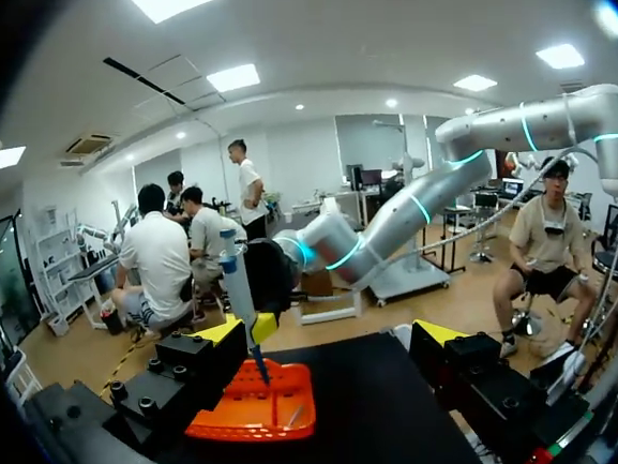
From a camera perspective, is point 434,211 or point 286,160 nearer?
point 434,211

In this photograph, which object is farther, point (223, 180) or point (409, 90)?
point (223, 180)

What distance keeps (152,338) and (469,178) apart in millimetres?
2686

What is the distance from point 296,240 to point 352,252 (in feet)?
0.416

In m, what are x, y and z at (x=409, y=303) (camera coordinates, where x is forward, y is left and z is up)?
(1.798, -0.882, -0.634)

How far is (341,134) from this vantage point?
4.919 m

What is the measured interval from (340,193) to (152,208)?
3.978 meters

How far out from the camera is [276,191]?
498.4 cm

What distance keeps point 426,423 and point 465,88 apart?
4.685 metres

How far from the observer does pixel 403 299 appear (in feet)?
6.199

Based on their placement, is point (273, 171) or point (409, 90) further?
point (273, 171)

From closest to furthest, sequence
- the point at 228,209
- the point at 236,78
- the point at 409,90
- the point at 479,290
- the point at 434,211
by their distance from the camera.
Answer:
the point at 434,211 → the point at 479,290 → the point at 236,78 → the point at 409,90 → the point at 228,209

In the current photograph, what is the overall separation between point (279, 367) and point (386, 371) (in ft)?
0.736

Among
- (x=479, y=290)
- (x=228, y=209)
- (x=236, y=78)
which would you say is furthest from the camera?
(x=228, y=209)

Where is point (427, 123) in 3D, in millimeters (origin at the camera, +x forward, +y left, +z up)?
(4934, -3076, 2914)

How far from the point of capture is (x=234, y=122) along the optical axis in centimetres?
394.8

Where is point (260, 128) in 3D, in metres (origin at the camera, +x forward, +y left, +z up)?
(4.628, 1.102, 2.312)

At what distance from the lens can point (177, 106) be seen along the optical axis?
2.586 metres

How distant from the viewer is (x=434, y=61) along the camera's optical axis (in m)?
2.044

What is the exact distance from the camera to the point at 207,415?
12.48 inches

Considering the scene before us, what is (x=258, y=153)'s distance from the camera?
4.760m

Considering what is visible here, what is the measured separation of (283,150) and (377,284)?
12.461 ft

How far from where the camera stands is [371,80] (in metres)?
2.991
